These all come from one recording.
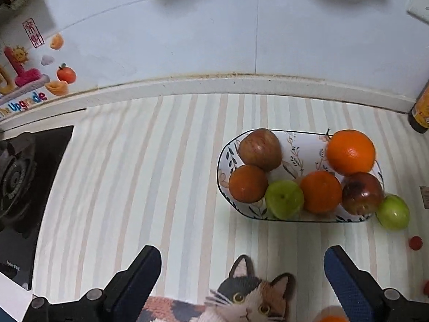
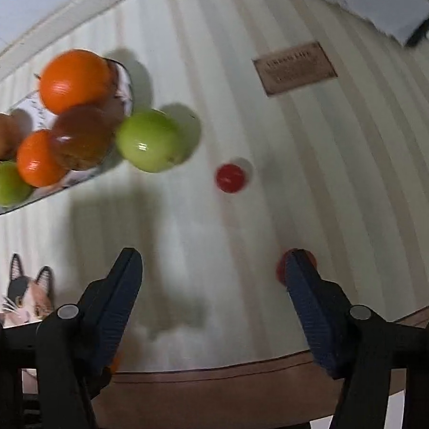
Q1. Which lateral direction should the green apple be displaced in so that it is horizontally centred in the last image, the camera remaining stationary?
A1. right

